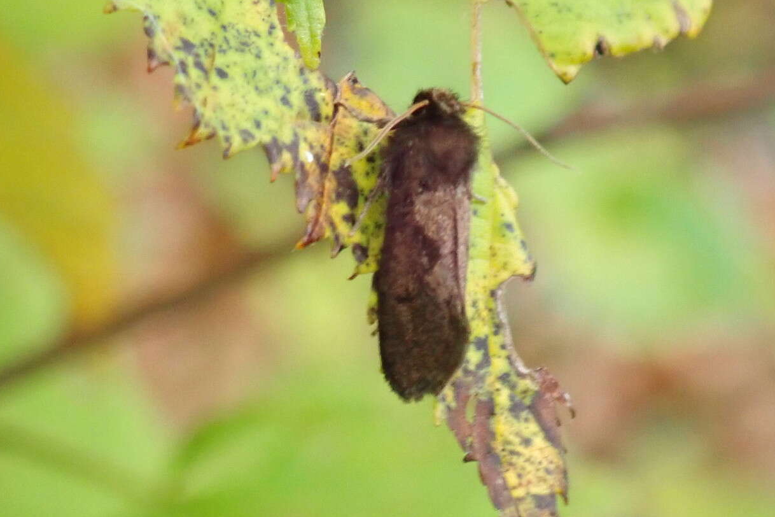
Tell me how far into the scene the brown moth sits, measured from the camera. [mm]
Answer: 109
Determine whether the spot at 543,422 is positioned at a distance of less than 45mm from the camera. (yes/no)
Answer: No.
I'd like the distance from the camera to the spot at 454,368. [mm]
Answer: 108
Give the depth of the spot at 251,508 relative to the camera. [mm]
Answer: 155
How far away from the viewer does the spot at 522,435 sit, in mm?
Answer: 107
